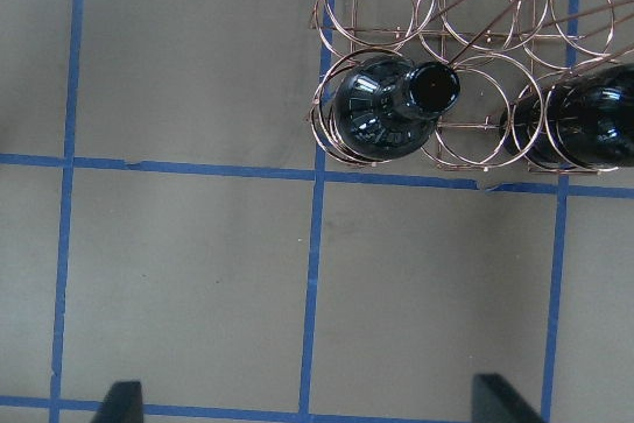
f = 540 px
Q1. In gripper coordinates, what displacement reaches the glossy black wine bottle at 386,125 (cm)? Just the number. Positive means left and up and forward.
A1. [-6.5, 8.2, 19.2]

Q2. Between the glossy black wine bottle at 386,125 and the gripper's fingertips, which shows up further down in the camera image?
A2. the gripper's fingertips

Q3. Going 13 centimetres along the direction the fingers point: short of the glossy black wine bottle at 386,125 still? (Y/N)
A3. Y

